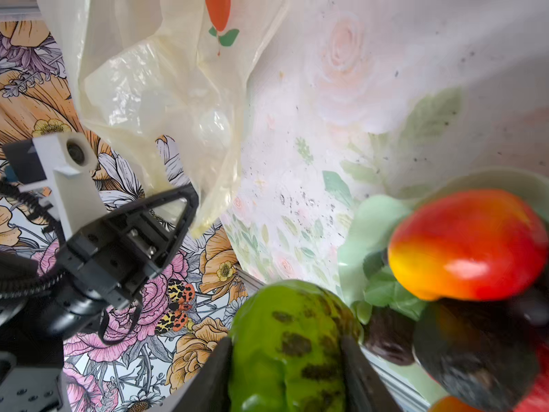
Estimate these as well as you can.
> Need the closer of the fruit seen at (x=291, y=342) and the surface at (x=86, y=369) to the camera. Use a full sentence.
Of the fruit seen at (x=291, y=342) and the surface at (x=86, y=369), the lower depth value goes to the fruit seen at (x=291, y=342).
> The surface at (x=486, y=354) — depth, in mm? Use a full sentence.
From where the picture was taken, the surface at (x=486, y=354) is about 102 mm away.
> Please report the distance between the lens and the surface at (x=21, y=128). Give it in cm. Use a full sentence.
The camera is separated from the surface at (x=21, y=128) by 53.1 cm.
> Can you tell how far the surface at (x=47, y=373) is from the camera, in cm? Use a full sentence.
The z-distance from the camera to the surface at (x=47, y=373) is 20.9 cm.
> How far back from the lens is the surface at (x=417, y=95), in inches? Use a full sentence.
The surface at (x=417, y=95) sits 6.8 in from the camera.
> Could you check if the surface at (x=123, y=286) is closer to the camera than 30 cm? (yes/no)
Yes.
